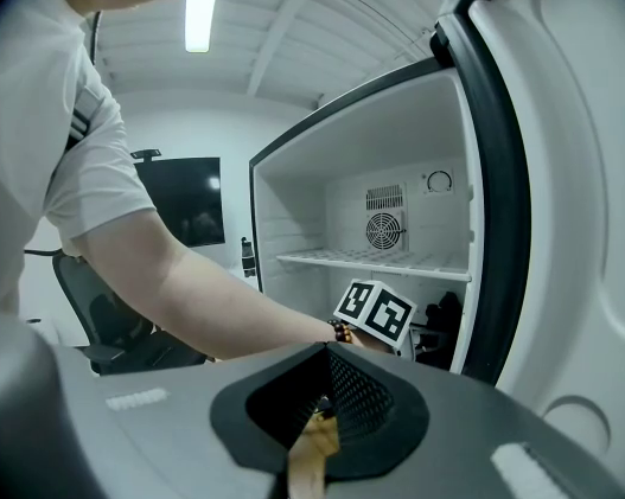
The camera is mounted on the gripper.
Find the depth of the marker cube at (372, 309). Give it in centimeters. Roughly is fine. 20 centimeters
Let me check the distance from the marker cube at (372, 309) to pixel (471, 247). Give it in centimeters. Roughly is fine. 13 centimeters
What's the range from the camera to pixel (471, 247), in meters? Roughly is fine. 0.13 meters
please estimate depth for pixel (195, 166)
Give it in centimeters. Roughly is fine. 125 centimeters
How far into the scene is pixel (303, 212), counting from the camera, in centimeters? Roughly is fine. 45 centimeters
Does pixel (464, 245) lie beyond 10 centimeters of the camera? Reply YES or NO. YES
